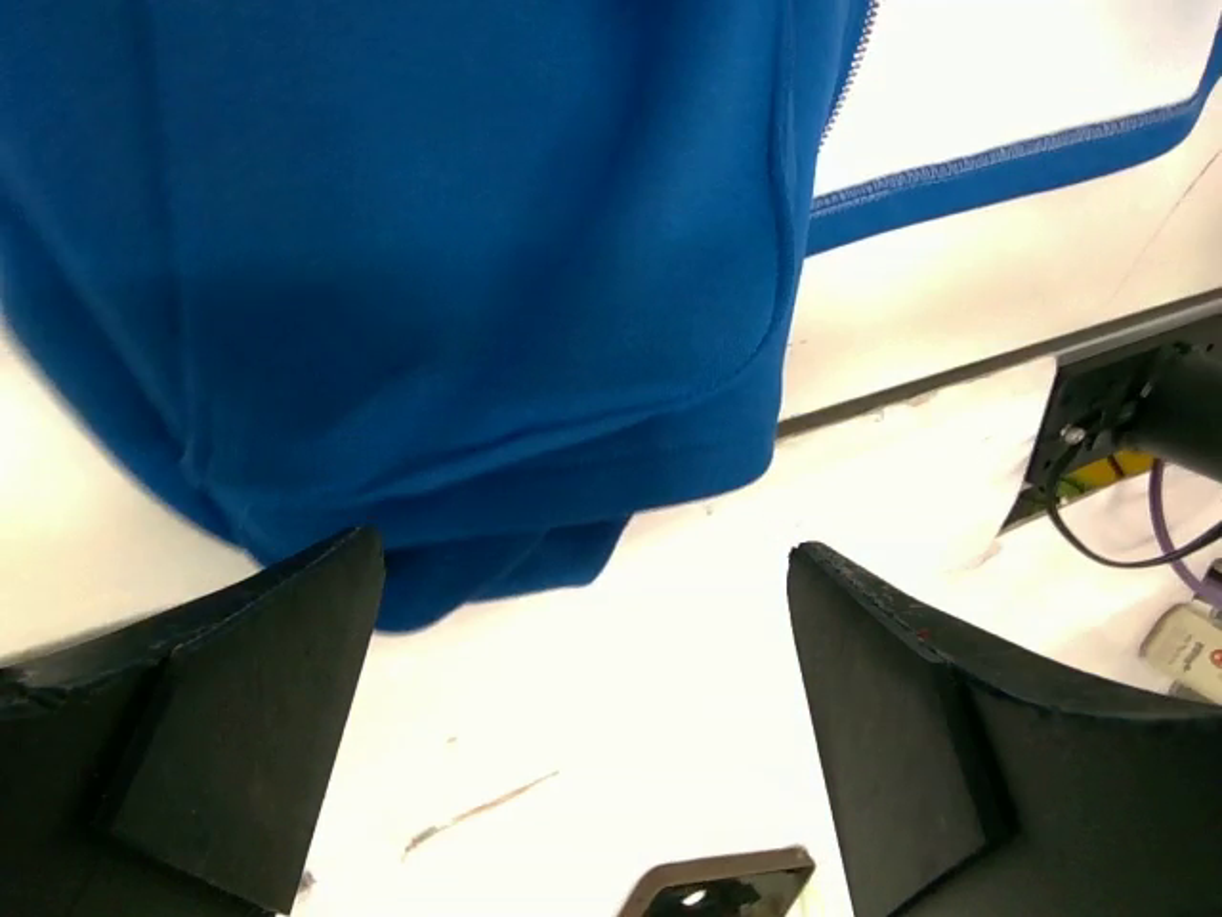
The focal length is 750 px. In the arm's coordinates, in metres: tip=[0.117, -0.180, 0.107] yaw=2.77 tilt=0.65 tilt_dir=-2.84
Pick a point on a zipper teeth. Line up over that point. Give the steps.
Zipper teeth: pixel (860, 48)
Spot straight below the gripper: (494, 458)
Offset right in the picture ~ 0.152 m
Offset up in the picture ~ 0.090 m
Picture right, in the arm's axes = (cos(yaw), sin(yaw)) = (cos(2.77), sin(2.77)) = (-0.932, 0.363)
Picture up, in the arm's axes = (-sin(yaw), cos(yaw)) = (-0.363, -0.932)
Move = offset right * picture right + offset up * picture up = 0.152 * (-0.932, 0.363) + 0.090 * (-0.363, -0.932) = (-0.174, -0.029) m
Goal = tip + move = (0.117, -0.180) + (-0.174, -0.029) = (-0.057, -0.209) m
Length of the move = sqrt((-0.174)**2 + (-0.029)**2) = 0.176 m
Lined up to begin with (within 0.02 m)? 0.176 >= 0.02, so no
